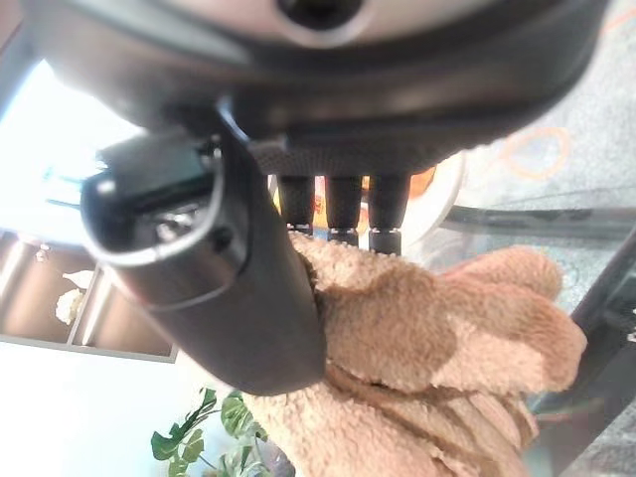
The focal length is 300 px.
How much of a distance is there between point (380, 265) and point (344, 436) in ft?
0.164

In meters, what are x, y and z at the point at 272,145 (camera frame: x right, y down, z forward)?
(-0.009, -0.022, 0.063)

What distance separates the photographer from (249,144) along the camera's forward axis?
63mm

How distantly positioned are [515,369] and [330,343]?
50mm

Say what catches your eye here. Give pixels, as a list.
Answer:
- cloth (427,318)

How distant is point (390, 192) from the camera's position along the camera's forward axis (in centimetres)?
12.4

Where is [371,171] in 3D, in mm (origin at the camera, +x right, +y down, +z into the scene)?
(14, -21, 81)

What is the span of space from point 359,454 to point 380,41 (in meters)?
0.097

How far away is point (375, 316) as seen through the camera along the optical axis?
0.088 meters

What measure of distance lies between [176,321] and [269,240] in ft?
0.089

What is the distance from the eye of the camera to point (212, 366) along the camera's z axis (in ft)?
0.267

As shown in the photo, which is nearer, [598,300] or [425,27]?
[425,27]

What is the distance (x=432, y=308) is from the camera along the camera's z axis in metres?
0.084

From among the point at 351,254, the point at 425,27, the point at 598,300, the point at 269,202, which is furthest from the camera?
the point at 598,300

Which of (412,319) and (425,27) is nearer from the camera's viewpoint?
(425,27)

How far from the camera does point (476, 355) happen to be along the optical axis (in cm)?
8.0

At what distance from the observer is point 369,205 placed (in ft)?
0.445

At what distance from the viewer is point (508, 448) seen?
0.097m
